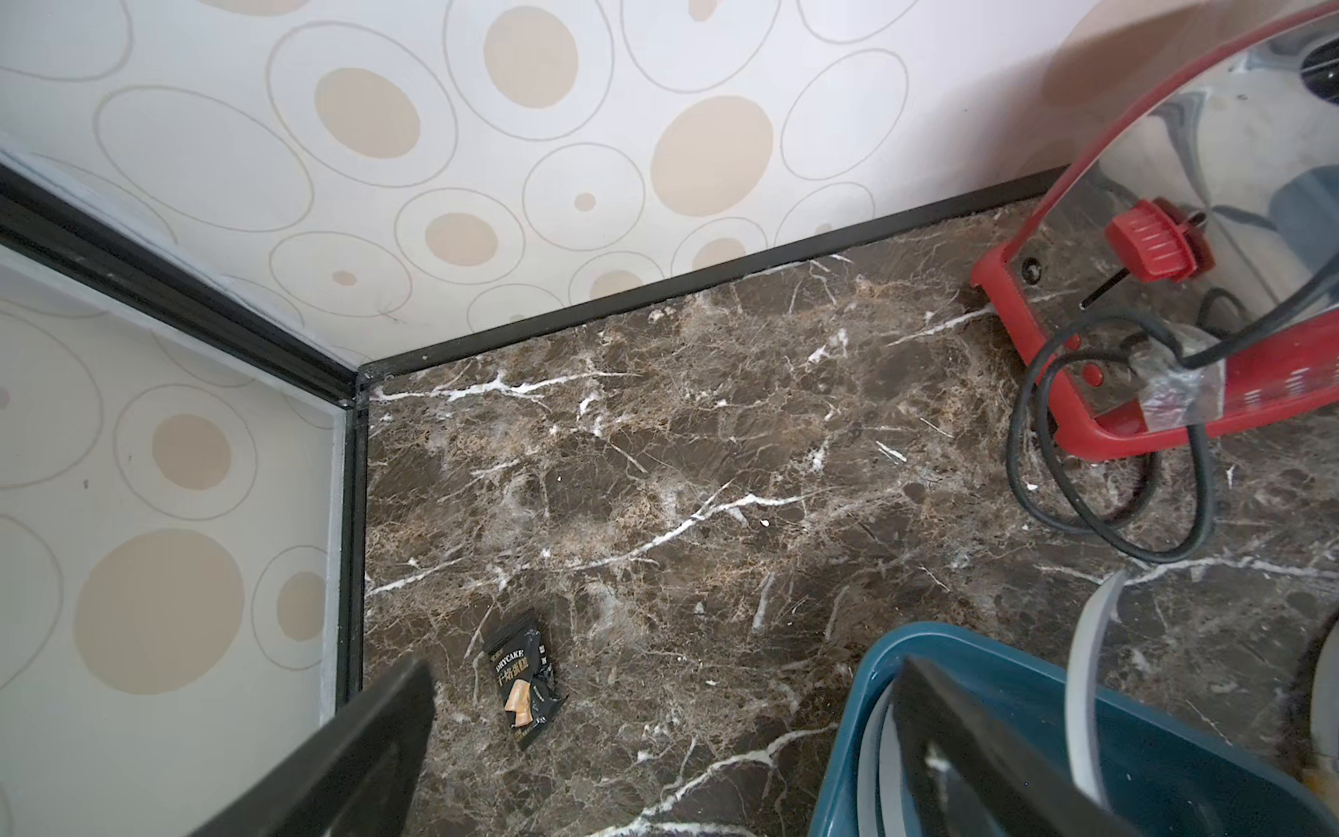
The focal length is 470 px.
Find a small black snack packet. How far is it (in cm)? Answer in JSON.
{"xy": [518, 655], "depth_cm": 36.0}
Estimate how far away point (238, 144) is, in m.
0.301
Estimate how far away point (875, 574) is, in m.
0.361
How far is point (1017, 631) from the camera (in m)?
0.336
